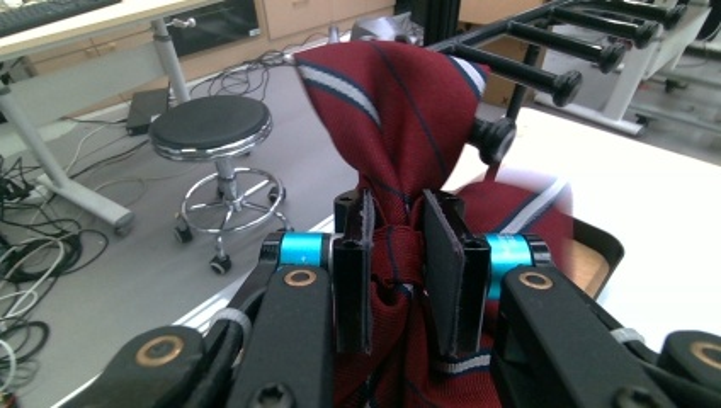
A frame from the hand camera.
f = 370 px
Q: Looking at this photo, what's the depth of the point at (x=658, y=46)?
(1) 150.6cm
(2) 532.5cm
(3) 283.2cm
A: (1)
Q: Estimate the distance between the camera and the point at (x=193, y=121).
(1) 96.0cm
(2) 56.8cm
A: (1)
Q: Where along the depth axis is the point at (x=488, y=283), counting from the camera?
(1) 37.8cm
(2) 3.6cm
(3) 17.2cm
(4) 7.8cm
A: (4)
